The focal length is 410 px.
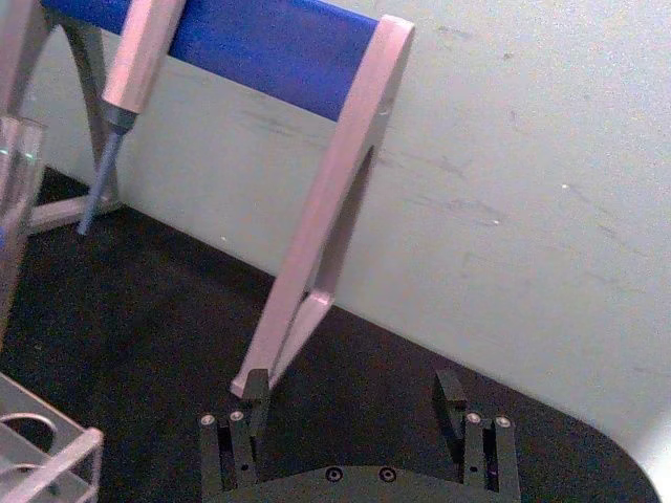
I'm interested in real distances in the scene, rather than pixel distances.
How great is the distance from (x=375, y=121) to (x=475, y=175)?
0.146 meters

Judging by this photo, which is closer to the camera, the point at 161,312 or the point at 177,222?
the point at 161,312

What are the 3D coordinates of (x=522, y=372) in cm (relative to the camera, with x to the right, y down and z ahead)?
(19.4, 12.4, 42.0)

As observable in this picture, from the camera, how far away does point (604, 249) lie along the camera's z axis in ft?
1.184

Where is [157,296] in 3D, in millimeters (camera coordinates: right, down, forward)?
(-160, 40, 376)

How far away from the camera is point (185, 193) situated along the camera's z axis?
1.564 feet

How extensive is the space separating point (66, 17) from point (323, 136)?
9.18 inches

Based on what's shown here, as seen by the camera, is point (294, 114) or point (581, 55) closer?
point (581, 55)

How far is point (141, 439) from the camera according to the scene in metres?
0.256

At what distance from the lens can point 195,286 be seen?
40.6 centimetres

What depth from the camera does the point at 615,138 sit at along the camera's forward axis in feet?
1.090

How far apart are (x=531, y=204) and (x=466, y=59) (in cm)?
13.9

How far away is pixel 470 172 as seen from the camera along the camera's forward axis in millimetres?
374

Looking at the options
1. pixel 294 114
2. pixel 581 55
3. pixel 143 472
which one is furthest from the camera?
pixel 294 114

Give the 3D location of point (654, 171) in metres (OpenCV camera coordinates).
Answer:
(0.261, -0.065, 0.332)

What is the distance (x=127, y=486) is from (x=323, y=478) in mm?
190

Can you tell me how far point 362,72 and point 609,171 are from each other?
0.766 feet

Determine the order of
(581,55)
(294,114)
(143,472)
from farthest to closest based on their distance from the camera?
(294,114), (581,55), (143,472)

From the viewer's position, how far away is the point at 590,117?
0.333 meters

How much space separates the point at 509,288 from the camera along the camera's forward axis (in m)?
0.396

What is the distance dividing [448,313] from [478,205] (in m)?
0.116

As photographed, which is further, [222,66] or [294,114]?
[294,114]

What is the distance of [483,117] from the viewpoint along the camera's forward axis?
35.6cm
